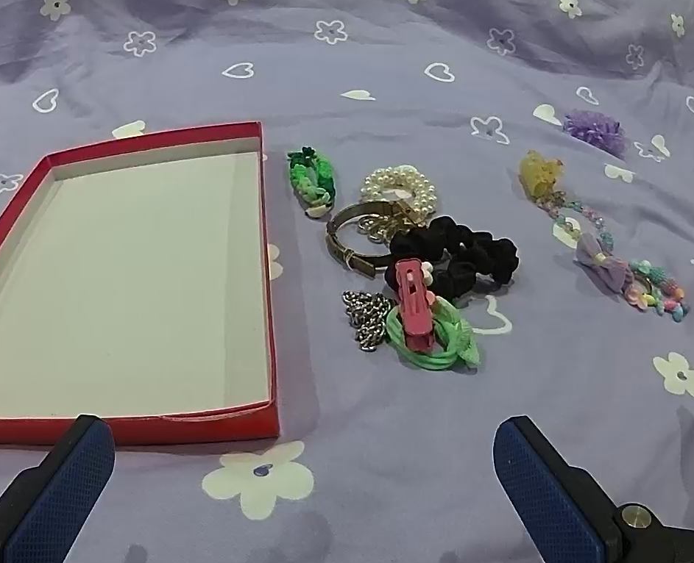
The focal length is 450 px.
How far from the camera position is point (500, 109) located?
1.605ft

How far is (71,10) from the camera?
0.43 m

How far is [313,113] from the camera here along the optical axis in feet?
1.40

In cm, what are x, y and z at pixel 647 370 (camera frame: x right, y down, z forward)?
(17.9, 5.0, 22.2)

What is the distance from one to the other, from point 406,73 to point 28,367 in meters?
0.50

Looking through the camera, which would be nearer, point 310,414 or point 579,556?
point 579,556

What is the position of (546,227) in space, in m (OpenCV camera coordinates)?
(0.159, -0.043, 0.335)

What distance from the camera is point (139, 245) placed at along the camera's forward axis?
0.29 metres

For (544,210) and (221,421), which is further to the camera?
(544,210)

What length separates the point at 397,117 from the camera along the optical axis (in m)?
0.43

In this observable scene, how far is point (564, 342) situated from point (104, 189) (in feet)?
1.21

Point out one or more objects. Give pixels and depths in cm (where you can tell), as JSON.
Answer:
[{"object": "bronze-coloured bangle", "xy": [351, 242]}, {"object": "purple flowered bedspread", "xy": [251, 27], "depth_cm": 51.0}, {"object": "black scrunchie", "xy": [464, 252], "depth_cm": 26.7}, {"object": "green hair tie", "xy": [447, 348]}, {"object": "small green braided band", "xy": [315, 174]}, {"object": "silver chain", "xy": [363, 314]}]

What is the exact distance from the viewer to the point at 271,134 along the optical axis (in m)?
0.41

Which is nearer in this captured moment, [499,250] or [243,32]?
[499,250]

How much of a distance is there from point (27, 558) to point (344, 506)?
0.396 feet

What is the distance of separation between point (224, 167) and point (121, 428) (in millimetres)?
258

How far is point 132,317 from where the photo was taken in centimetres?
24.5

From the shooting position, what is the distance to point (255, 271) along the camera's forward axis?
277 millimetres
